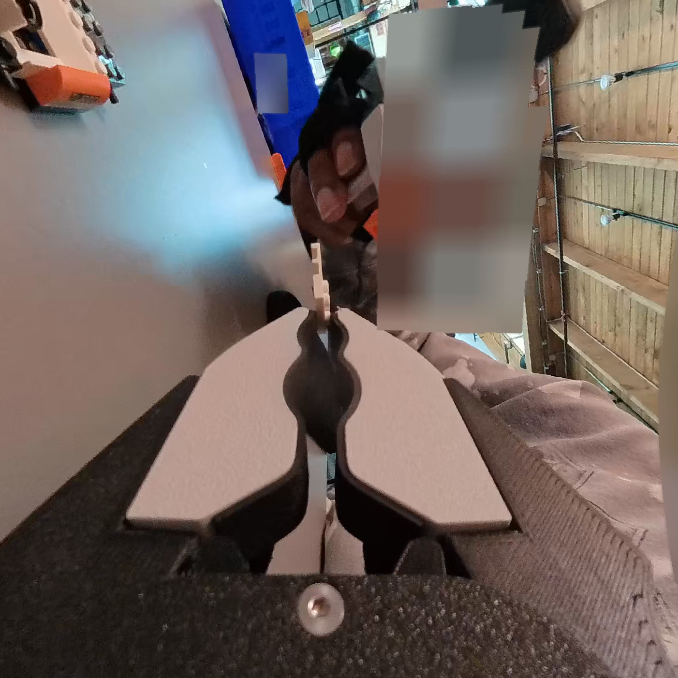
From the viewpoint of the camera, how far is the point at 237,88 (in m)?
0.527

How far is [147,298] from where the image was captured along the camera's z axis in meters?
0.166

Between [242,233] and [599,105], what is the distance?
4.969 metres

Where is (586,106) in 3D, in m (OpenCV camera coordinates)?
(2.539, -2.396, 4.111)

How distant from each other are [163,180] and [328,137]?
0.312ft

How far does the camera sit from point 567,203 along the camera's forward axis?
4.949m

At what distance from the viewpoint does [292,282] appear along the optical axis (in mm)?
488

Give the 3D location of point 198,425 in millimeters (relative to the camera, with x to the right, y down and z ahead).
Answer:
(-29, 18, 79)

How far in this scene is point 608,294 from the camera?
4.650 meters

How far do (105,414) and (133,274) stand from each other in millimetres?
65

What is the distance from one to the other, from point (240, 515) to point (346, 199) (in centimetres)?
16.4

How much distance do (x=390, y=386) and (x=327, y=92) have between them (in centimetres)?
19.6

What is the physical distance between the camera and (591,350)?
4.997 m

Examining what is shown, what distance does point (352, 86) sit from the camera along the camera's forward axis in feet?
0.722

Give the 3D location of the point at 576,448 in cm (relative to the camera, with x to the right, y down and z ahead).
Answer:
(20.3, 9.4, 34.2)

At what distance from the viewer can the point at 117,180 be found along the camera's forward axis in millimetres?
170

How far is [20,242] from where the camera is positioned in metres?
0.111

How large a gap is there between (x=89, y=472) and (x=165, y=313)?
4.71 inches

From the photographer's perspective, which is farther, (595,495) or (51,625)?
(595,495)

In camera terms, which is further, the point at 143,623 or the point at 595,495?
the point at 595,495
